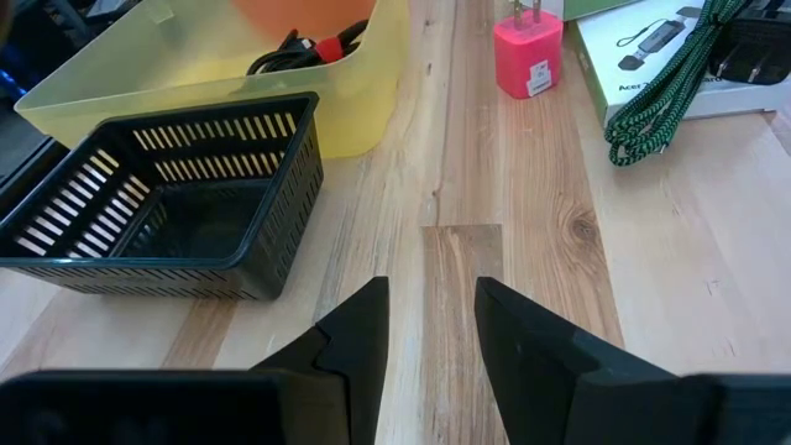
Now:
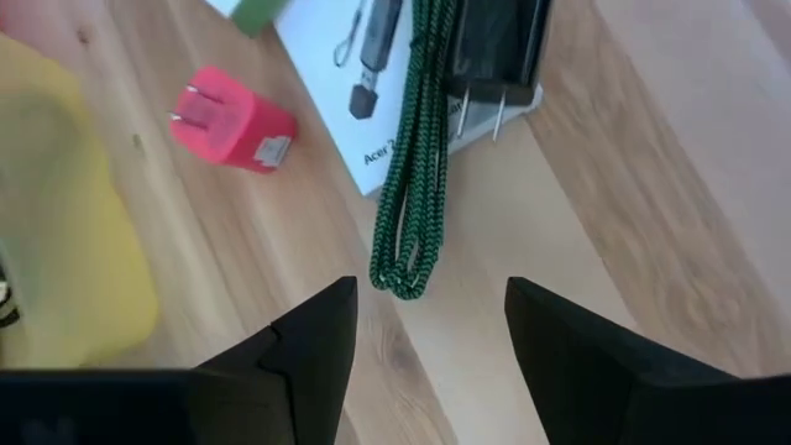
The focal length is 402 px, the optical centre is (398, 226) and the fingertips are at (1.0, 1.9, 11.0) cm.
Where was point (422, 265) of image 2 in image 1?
[651, 136]
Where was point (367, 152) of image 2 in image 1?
[623, 84]
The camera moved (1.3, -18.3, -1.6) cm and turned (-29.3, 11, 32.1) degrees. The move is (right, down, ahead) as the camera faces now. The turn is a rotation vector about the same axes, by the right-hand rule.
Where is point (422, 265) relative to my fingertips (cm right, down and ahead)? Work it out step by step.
In image 1: (651, 136)
Lens distortion: small
Without the rotation = (651, 136) rotated by (29.3, -11, -32.1) degrees = (457, -256)
Disparity in y = -256 - 265 = -521 px
Pixels from centre = -256 - 226 = -482 px
Depth = (focal length * move down - pixels from centre * move ahead) / disparity = (402 * (-18.3) - (-482) * (-1.6)) / (-521) = (-7356.6 - 771.2) / (-521) = -8127.8 / (-521) = 15.6 cm
Right of the camera = (x - centre x) * depth / focal length = (422 - 398) * 15.6 / 402 = 0.9 cm
Down from the camera = (y - centre y) * depth / focal length = (265 - 226) * 15.6 / 402 = 1.5 cm
Offset = (right, down, depth) - fingertips = (0.9, 1.5, 15.6) - (1.0, 1.9, 11.0) = (-0.1, -0.4, 4.6) cm
Between the fingers? no
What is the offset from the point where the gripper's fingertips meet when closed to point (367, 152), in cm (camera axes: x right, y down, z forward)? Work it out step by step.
In image 1: (623, 84)
Lens distortion: small
Without the rotation = (623, 84) rotated by (29.3, -11, -32.1) degrees = (395, -335)
Disparity in y = -335 - 152 = -487 px
Pixels from centre = -335 - 226 = -561 px
Depth = (focal length * move down - pixels from centre * move ahead) / disparity = (402 * (-18.3) - (-561) * (-1.6)) / (-487) = (-7356.6 - 897.6) / (-487) = -8254.2 / (-487) = 16.9 cm
Right of the camera = (x - centre x) * depth / focal length = (367 - 398) * 16.9 / 402 = -1.3 cm
Down from the camera = (y - centre y) * depth / focal length = (152 - 226) * 16.9 / 402 = -3.1 cm
Offset = (right, down, depth) - fingertips = (-1.3, -3.1, 16.9) - (1.0, 1.9, 11.0) = (-2.3, -5.0, 5.9) cm
Between the fingers? no
